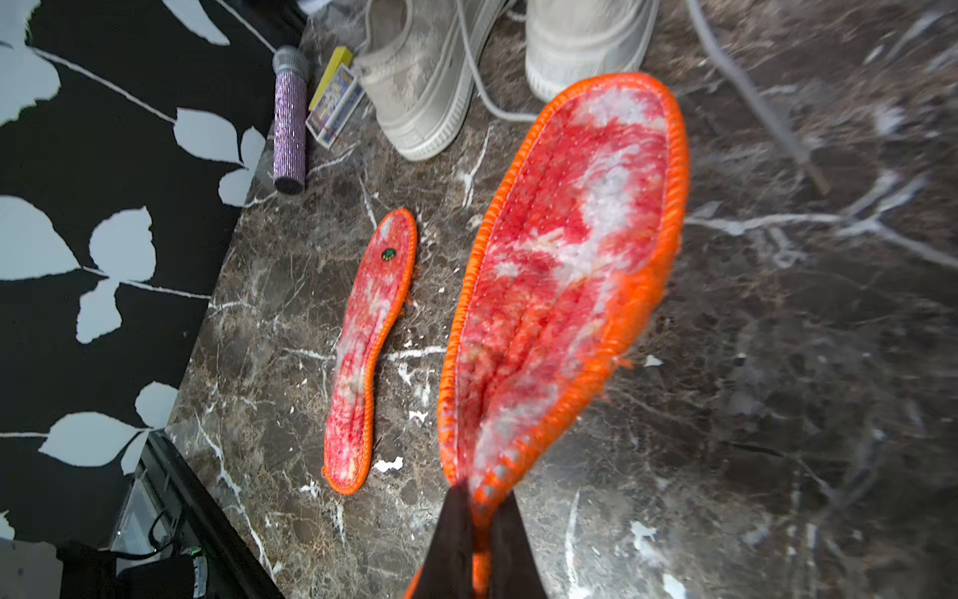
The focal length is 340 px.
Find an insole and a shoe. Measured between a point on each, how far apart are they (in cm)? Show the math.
Insole: pixel (384, 275), depth ~ 30.4 cm
Shoe: pixel (587, 38), depth ~ 20.4 cm
Offset across the image ~ 19.5 cm
Depth offset = 30.4 - 20.4 = 10.0 cm
Straight-line distance = sqrt(offset across the image**2 + depth offset**2) = sqrt(19.5**2 + 10.0**2) = 21.9 cm
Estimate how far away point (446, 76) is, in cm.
28.6
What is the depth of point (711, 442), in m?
0.161
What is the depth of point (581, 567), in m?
0.178
